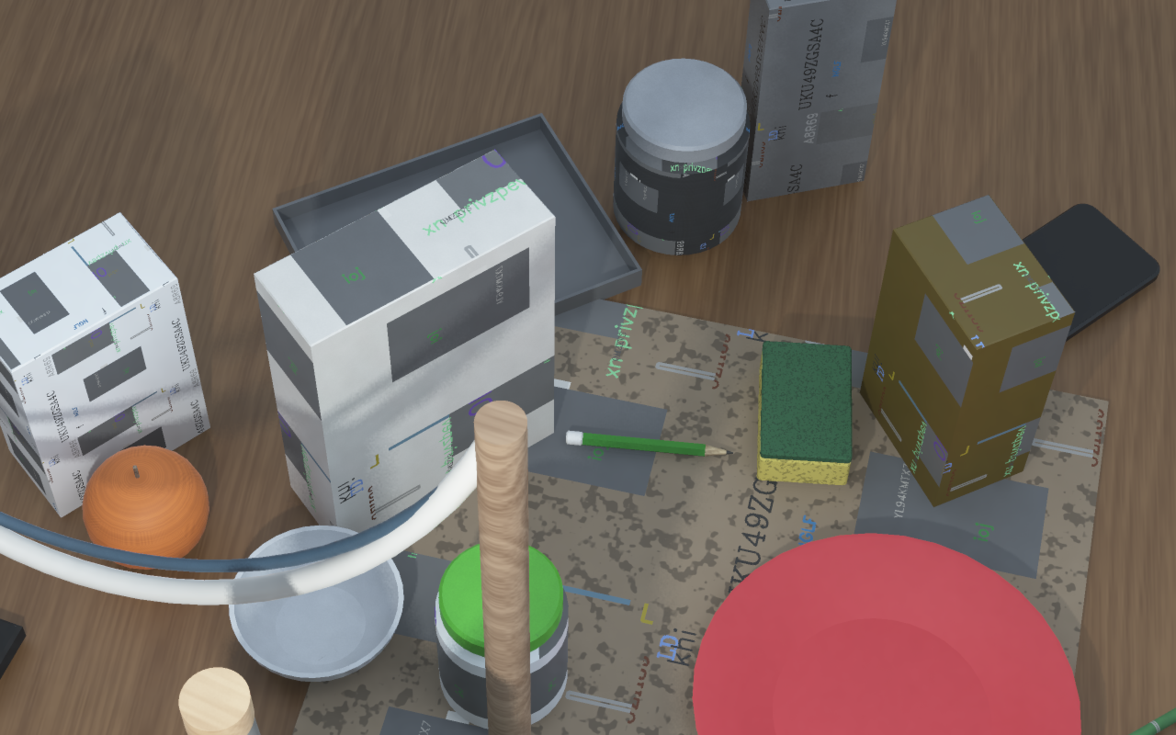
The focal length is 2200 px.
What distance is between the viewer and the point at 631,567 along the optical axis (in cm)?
131.4

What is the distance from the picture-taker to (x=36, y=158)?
149.6 cm

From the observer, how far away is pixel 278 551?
1.287 metres

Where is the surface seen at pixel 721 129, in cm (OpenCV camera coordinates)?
(8.4, -14.9, 137.7)

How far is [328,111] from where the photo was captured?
152.5 cm

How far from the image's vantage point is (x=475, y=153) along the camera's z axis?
4.923ft

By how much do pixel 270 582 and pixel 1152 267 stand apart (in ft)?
2.233

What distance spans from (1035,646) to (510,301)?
1.189ft

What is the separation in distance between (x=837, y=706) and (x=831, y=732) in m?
0.017

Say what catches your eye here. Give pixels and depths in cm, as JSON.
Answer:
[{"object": "pencil", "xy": [642, 444], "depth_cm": 135.6}]

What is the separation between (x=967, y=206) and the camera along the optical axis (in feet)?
4.153

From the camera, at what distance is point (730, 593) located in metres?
1.278

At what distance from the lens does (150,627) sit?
4.225 feet

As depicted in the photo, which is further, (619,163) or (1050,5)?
(1050,5)

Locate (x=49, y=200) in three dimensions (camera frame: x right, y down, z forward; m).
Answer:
(-0.362, -0.112, 1.474)

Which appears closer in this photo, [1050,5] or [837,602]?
[837,602]

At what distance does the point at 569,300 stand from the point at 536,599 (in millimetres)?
285

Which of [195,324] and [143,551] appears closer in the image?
[143,551]
